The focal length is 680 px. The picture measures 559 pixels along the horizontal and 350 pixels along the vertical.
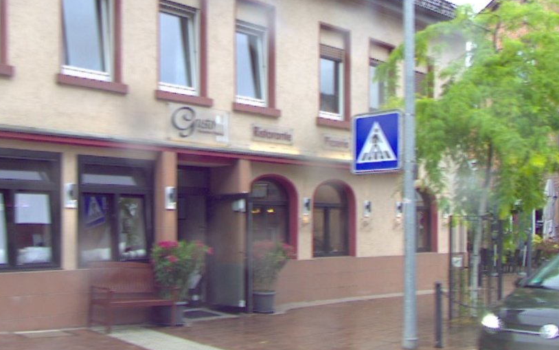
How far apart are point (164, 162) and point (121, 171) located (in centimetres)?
78

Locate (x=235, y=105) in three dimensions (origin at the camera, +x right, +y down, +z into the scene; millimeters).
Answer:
(-854, -1226, 12622)

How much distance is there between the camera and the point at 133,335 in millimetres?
8659

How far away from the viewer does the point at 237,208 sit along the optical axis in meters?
12.2

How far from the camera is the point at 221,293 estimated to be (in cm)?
1228

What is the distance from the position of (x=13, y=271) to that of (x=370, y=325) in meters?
9.18

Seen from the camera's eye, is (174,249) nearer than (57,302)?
No

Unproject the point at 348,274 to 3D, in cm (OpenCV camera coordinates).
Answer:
(146, 210, 1528)

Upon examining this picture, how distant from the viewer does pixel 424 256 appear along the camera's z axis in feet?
58.3

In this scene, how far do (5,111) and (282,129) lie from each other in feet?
19.8

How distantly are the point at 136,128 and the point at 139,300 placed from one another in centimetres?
267

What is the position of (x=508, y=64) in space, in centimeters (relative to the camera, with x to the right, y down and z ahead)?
(342, -159, 1131)

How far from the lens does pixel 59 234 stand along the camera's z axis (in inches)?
376

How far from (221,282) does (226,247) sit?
634 mm

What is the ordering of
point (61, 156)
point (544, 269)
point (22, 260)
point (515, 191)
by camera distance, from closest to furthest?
point (544, 269), point (22, 260), point (61, 156), point (515, 191)

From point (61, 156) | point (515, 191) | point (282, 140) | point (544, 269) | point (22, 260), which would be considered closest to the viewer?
point (544, 269)

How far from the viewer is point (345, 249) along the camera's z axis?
50.7ft

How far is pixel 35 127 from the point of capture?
29.9 feet

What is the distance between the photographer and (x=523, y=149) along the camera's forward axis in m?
9.73

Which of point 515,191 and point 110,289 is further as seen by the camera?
point 515,191

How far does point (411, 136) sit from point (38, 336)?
6760mm

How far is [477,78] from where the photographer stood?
11.5m

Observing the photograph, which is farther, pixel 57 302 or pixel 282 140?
pixel 282 140
